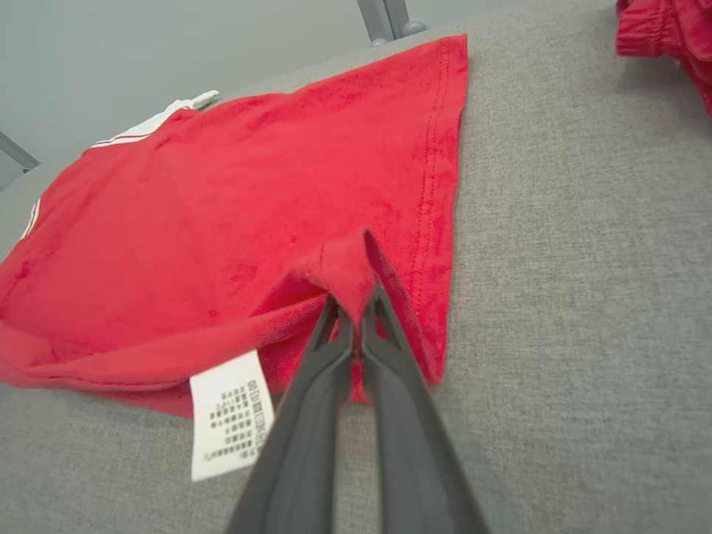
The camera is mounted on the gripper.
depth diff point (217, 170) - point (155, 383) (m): 0.101
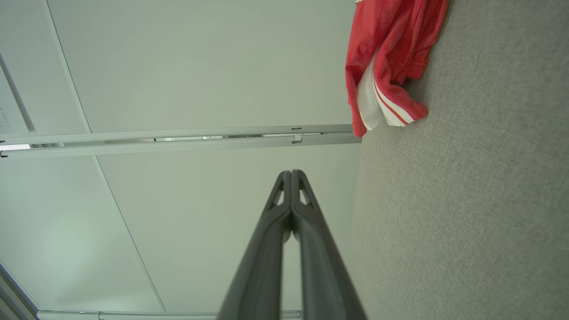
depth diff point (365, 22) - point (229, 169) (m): -0.615
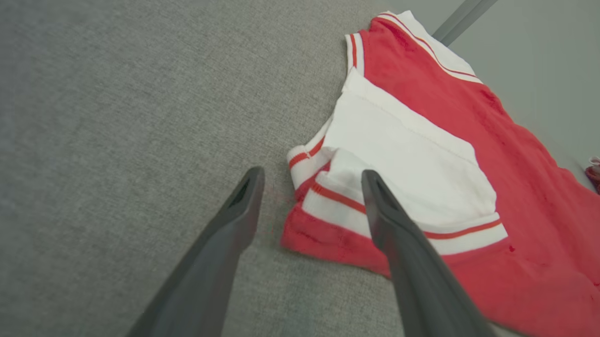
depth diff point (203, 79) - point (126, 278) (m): 0.040
